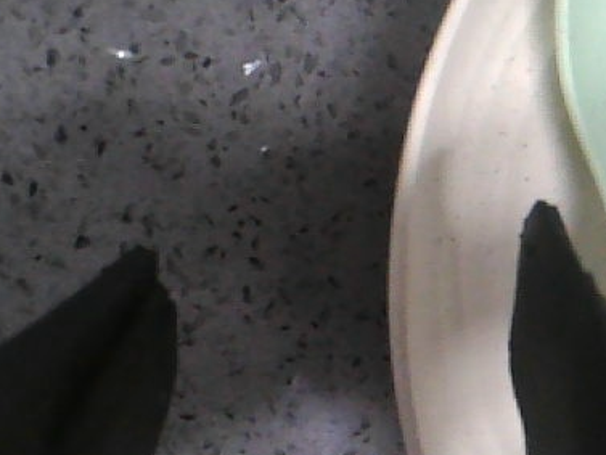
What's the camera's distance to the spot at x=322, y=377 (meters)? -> 0.164
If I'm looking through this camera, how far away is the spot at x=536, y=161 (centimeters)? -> 15.9
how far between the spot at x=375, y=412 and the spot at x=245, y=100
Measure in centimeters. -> 6.9
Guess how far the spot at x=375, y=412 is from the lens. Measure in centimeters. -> 16.6
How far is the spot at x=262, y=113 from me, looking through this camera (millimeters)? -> 156
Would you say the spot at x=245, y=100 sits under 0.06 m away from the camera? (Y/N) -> N.
